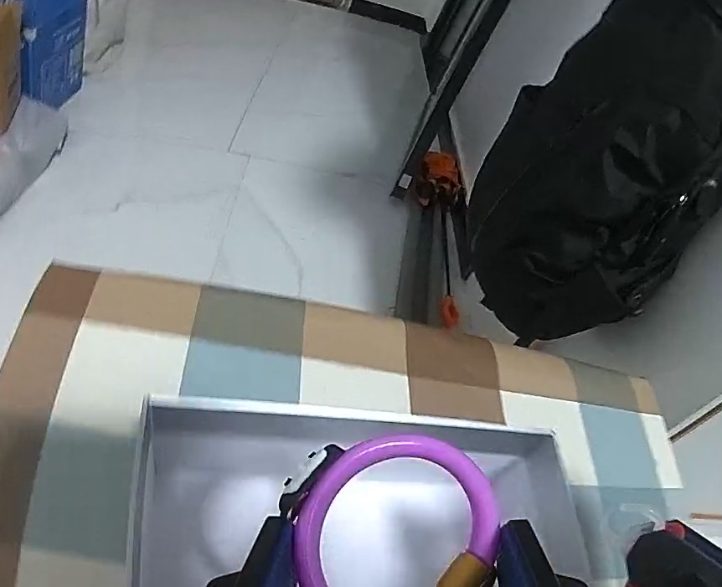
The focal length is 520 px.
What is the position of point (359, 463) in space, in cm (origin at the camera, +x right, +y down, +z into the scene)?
(0.0, 4.0, 11.7)

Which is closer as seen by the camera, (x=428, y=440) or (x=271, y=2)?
(x=428, y=440)

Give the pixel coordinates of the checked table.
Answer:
(271, 340)

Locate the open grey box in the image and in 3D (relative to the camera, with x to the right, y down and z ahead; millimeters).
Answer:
(229,415), at (-51, 46, 191)

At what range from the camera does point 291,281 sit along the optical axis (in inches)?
36.61

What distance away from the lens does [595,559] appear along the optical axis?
252 mm

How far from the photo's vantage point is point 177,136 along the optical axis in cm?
113.3

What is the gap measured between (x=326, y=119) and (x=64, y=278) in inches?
46.91

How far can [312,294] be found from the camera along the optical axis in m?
0.922

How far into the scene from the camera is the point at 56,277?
0.273m

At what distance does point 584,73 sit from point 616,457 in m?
0.393

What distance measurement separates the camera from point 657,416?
352 mm

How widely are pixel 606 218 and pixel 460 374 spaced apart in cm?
24.8

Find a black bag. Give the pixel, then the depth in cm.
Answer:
(631,156), 40.7 cm

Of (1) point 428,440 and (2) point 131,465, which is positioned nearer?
(1) point 428,440

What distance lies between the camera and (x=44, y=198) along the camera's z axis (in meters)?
0.888

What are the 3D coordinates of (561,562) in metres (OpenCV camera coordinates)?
(0.091, 0.118, 0.197)

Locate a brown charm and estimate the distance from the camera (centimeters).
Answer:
(464, 579), 10.4 centimeters

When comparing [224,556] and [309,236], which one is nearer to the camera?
[224,556]

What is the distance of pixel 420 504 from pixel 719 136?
1.255 ft

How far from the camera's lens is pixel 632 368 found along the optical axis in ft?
1.749
